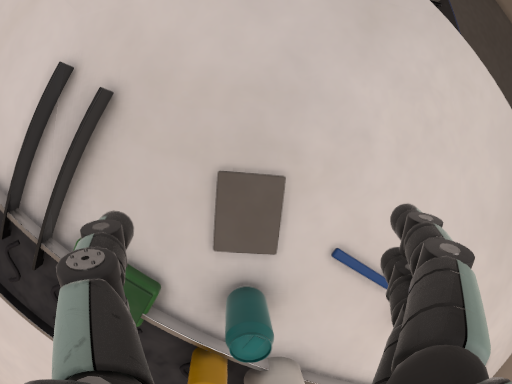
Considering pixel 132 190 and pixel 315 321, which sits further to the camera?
pixel 315 321

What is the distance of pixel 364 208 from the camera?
325mm

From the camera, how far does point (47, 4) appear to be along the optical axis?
8.98 inches

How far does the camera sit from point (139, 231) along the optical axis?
306 millimetres

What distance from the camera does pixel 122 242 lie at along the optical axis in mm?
125

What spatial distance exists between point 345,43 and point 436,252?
298 mm

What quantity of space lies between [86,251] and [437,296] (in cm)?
12.2

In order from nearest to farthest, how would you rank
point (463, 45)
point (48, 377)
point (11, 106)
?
point (11, 106), point (463, 45), point (48, 377)

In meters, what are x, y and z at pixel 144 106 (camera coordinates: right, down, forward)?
(-0.132, -0.101, 0.278)

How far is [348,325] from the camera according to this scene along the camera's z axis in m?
0.362

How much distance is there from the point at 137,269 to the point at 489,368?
3.698 feet

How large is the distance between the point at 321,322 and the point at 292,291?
8.1cm

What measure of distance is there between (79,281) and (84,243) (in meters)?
0.037

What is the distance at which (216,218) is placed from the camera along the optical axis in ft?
1.000

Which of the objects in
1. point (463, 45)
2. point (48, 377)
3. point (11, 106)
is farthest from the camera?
point (48, 377)

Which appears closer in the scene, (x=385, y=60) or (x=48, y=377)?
(x=385, y=60)

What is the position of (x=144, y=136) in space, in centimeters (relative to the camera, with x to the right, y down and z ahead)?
(-13.2, -6.6, 28.5)

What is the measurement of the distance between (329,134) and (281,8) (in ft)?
0.564

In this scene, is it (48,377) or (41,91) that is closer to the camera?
(41,91)

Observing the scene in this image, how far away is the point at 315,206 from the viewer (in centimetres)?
31.9

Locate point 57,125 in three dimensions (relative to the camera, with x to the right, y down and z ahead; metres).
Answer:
(-0.264, -0.088, 0.269)

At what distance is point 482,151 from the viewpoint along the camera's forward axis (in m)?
0.329

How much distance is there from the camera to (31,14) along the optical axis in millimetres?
227
